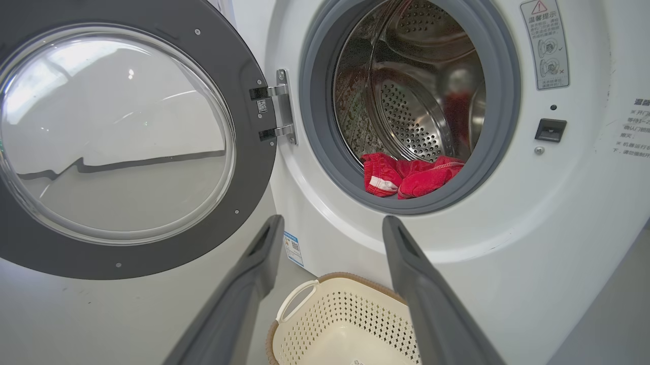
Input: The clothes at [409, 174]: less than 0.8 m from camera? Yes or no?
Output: yes
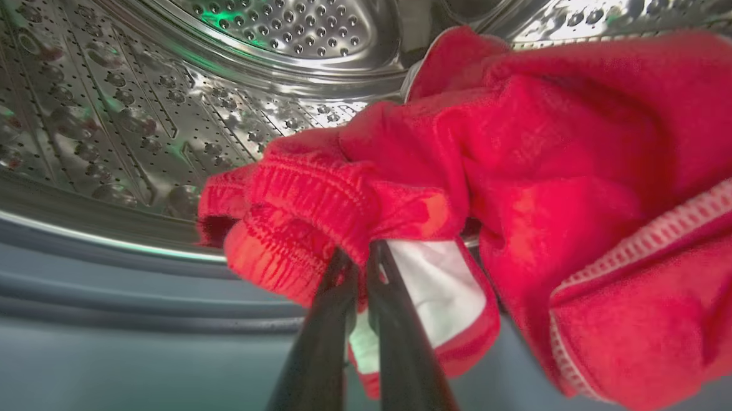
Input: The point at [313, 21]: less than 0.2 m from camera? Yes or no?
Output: no
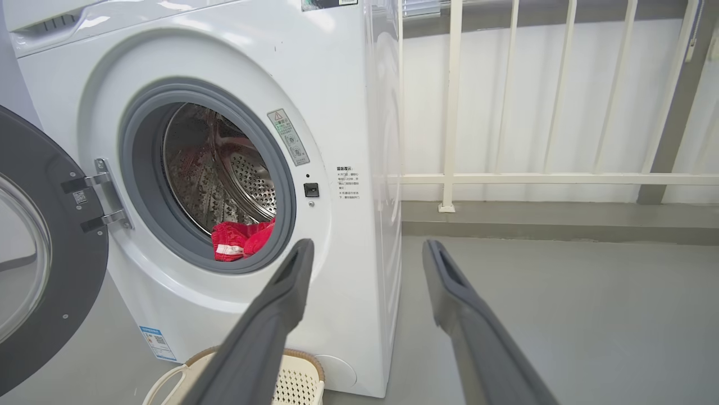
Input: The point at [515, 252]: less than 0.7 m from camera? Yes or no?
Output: no
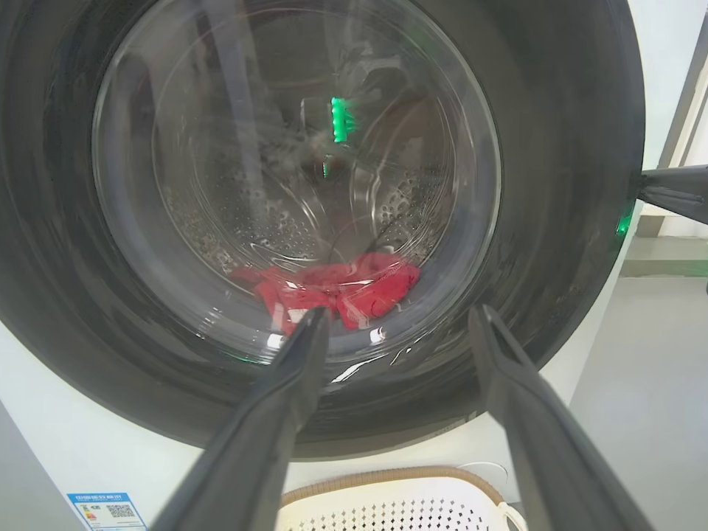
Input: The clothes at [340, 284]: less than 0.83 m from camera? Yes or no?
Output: yes
